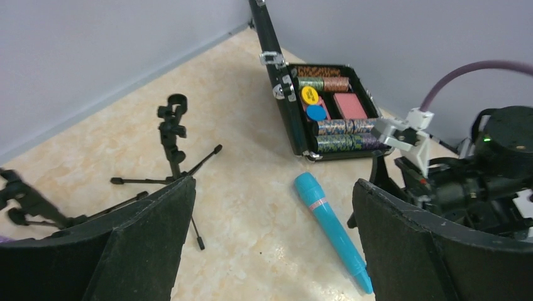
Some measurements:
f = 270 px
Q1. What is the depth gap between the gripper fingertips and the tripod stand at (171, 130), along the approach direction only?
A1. about 0.172 meters

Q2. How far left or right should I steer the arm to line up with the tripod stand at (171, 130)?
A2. left by 0.133 meters

